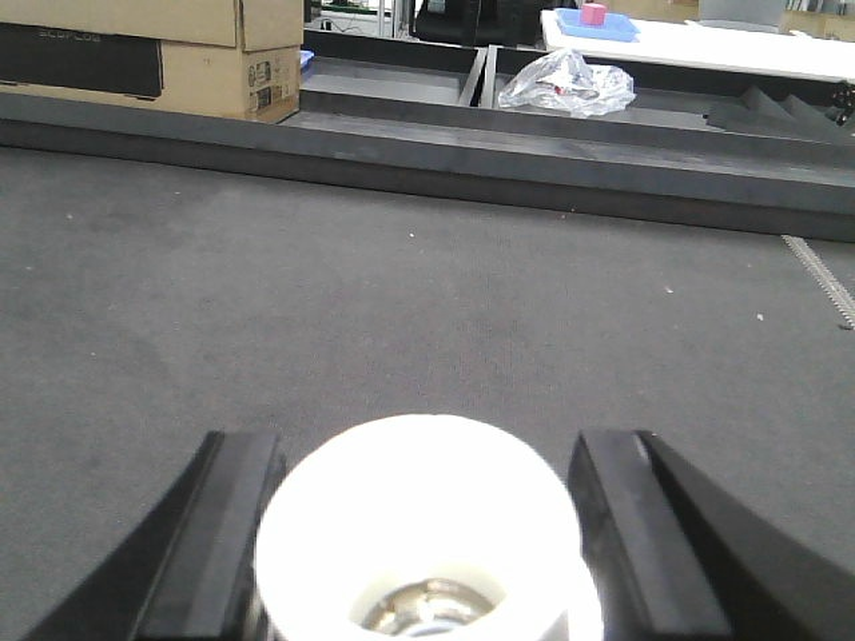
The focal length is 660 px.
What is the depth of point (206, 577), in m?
0.080
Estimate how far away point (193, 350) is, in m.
0.615
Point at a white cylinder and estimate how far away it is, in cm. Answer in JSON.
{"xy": [420, 521], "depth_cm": 11.9}
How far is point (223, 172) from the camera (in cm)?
94.6
